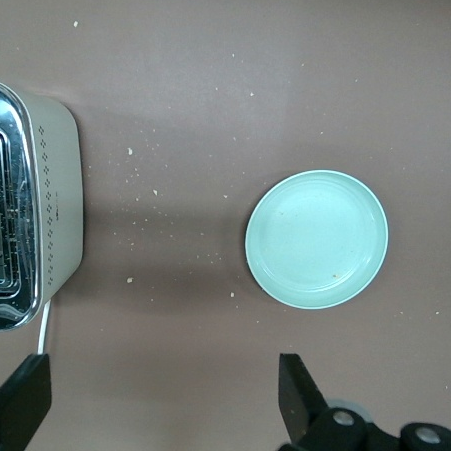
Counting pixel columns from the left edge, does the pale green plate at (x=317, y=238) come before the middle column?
no
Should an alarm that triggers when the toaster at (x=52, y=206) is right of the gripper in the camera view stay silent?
yes
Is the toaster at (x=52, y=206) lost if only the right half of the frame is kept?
yes
